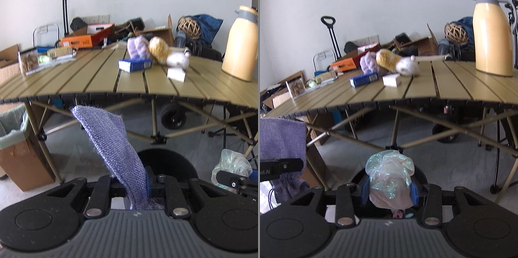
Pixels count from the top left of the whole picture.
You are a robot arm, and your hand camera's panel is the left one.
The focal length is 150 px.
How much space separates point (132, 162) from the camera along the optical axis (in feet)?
0.385

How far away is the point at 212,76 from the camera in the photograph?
40.1 cm

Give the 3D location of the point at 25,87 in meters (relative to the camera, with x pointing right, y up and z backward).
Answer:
(-0.280, 0.112, -0.315)

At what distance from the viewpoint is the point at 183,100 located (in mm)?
263

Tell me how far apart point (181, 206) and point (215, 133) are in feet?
3.307

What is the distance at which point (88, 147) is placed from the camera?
83.7cm

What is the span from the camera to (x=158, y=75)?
1.160 feet

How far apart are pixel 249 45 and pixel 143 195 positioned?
60.8 centimetres

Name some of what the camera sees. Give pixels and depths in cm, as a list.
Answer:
- purple cloth (111, 143): 11.0 cm
- tabletop (99, 79): 32.0 cm

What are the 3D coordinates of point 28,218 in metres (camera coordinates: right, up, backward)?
(-0.045, -0.039, -0.045)

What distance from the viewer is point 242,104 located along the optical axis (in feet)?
0.844

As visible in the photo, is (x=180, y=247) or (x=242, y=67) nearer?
(x=180, y=247)

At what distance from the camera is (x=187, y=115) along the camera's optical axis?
43.61 inches

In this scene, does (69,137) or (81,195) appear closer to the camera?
(81,195)

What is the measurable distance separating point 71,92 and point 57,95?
0.096 ft

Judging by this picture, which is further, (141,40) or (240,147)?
(240,147)

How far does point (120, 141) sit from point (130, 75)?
0.883 ft

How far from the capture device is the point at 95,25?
2.947 ft
